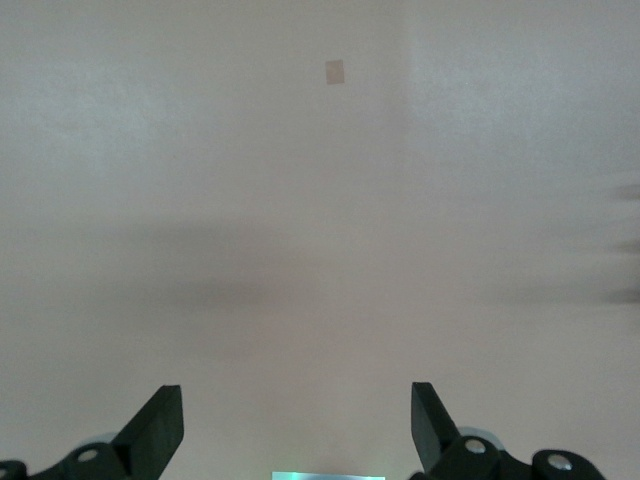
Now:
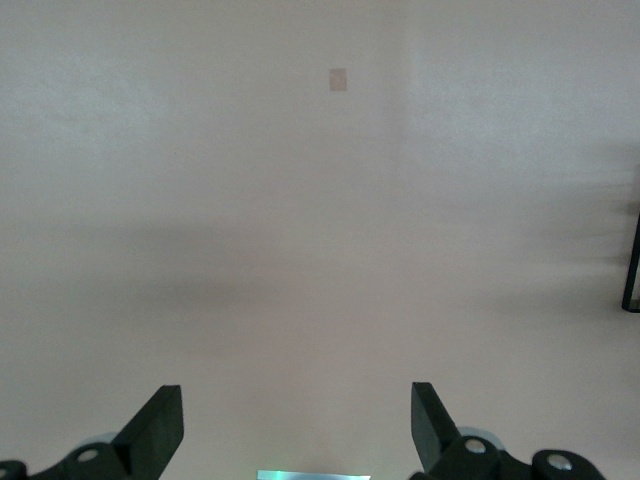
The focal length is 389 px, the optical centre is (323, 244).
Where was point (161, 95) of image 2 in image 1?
[157, 98]
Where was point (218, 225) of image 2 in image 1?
[220, 227]
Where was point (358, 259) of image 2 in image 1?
[364, 256]
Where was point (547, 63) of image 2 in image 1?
[556, 41]
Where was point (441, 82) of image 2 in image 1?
[443, 68]
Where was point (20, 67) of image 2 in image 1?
[19, 78]
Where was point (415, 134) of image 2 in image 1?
[418, 124]
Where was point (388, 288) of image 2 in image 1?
[396, 285]
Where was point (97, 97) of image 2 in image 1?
[95, 103]
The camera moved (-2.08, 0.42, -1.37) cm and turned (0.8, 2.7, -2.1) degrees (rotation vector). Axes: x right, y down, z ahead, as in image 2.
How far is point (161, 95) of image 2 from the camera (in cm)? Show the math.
In image 1: (157, 98)
Lens distortion: small
Corrected for the turn = (157, 98) rotated by (-0.8, -2.7, 2.1) degrees = (141, 95)
Parallax in x = 141 − 161 = -20 px
Pixels from centre = 141 − 323 = -182 px
Depth = (focal length × move right − pixels from centre × move ahead) ÷ parallax = (389 × (-2.08) − (-182) × (-1.37)) ÷ (-20) = (-809.12 − 249.34) ÷ (-20) = -1058.46 ÷ (-20) = 52.9 cm
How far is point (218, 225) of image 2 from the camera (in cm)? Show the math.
In image 1: (220, 227)
Lens distortion: small
Corrected for the turn = (220, 227) rotated by (-0.8, -2.7, 2.1) degrees = (201, 228)
Parallax in x = 201 − 218 = -17 px
Pixels from centre = 201 − 323 = -122 px
Depth = (focal length × move right − pixels from centre × move ahead) ÷ parallax = (389 × (-2.08) − (-122) × (-1.37)) ÷ (-17) = (-809.12 − 167.14) ÷ (-17) = -976.26 ÷ (-17) = 57.4 cm
